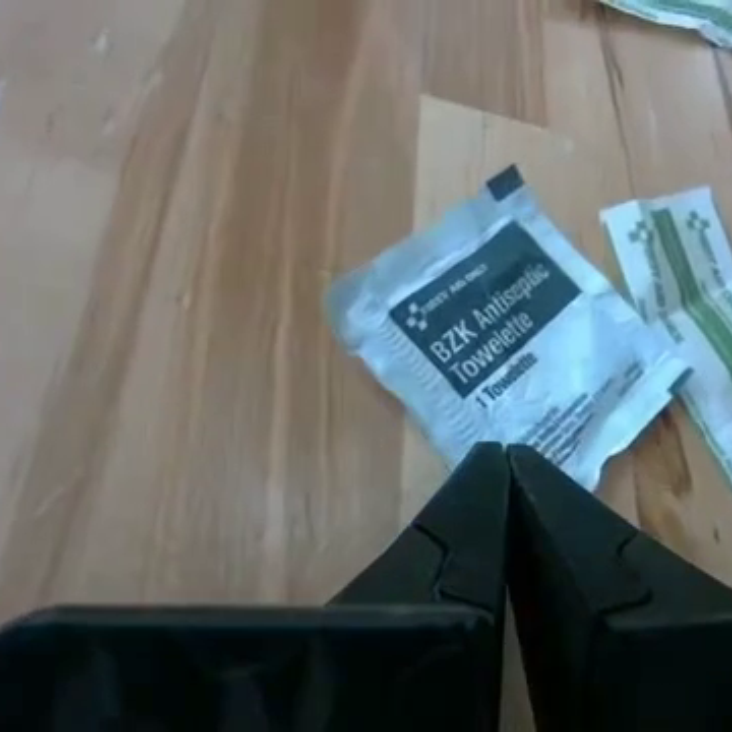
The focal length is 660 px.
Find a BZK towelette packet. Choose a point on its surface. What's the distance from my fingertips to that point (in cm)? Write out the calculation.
Where the fingertips would meet: pixel (510, 486), depth ≈ 11.0 cm
BZK towelette packet: pixel (497, 346), depth ≈ 12.2 cm
Forward = object depth - fingertip depth = 12.2 - 11.0 = 1.2 cm
Right of the fingertips ≈ -0.1 cm
Down from the fingertips ≈ -2.4 cm
Straight-line distance = √(forward² + right² + down²) = √(1.2² + (-0.1)² + (-2.4)²) = 2.7 cm
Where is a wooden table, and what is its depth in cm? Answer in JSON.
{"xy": [102, 306], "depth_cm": 10.4}
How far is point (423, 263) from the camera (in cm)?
12.5
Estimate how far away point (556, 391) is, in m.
0.121
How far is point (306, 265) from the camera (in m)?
0.118
